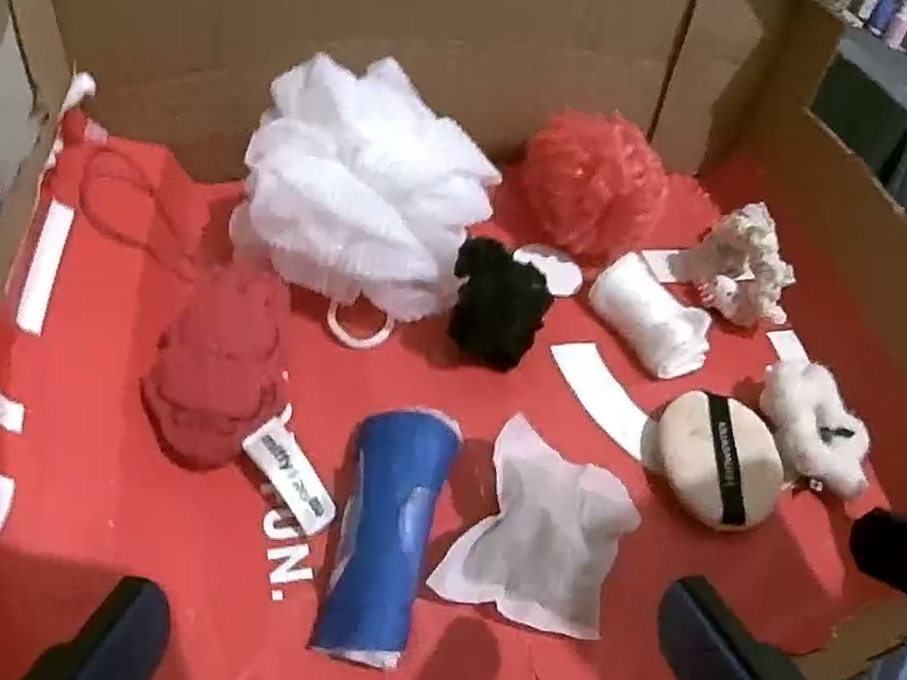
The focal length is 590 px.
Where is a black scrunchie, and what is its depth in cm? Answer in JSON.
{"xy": [504, 297], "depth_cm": 18.6}
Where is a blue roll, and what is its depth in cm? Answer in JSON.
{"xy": [407, 450], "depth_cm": 17.2}
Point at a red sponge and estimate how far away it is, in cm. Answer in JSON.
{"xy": [595, 179], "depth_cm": 21.5}
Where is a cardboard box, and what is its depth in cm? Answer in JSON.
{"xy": [514, 14], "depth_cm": 21.2}
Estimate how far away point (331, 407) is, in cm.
19.8
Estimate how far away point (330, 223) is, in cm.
18.6
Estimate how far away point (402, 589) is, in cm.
15.4
